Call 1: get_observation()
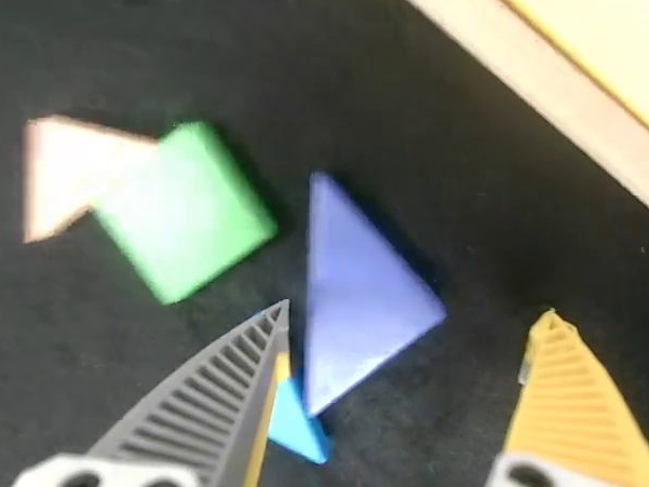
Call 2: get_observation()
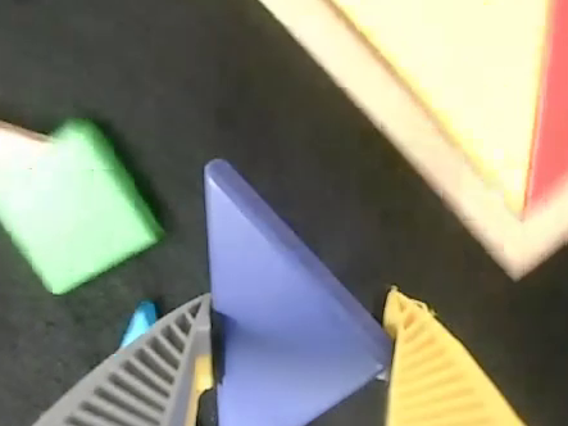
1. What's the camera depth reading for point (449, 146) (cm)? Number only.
14.8
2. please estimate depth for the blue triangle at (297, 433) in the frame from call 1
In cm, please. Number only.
14.2
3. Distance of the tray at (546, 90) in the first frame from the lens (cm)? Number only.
11.4
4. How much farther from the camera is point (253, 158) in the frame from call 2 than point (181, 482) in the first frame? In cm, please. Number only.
8.2
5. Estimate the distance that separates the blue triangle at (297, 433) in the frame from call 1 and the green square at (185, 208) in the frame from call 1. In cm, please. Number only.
7.1
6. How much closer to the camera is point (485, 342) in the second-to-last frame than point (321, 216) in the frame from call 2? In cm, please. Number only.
2.4
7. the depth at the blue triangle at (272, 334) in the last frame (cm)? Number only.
11.6
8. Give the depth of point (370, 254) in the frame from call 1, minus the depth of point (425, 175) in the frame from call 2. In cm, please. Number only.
-2.7
